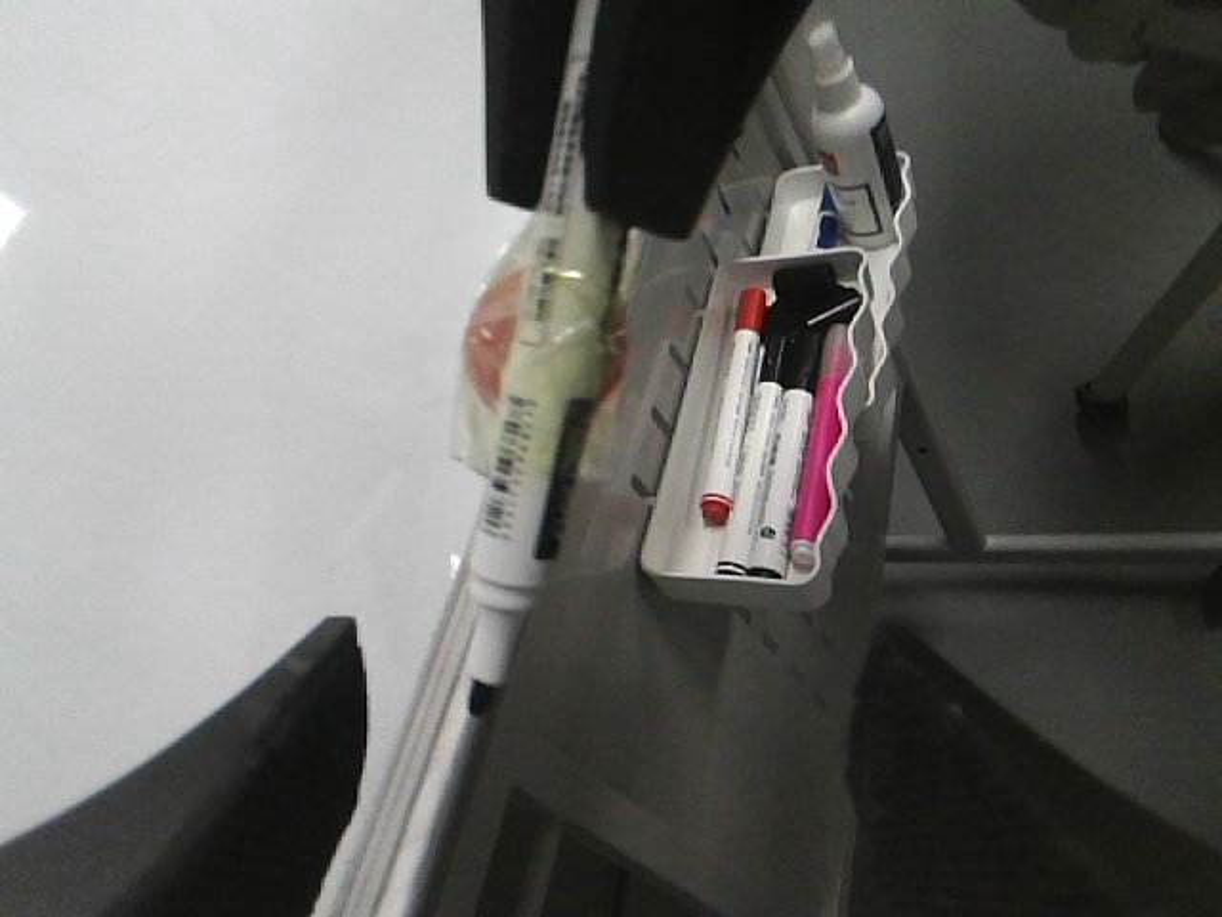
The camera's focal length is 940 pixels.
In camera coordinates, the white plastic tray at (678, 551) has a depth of 17.7 inches.
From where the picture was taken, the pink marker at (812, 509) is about 16.8 inches away.
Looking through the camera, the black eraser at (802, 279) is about 20.7 inches away.
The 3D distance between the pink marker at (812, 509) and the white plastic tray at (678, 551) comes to 2.6 inches.
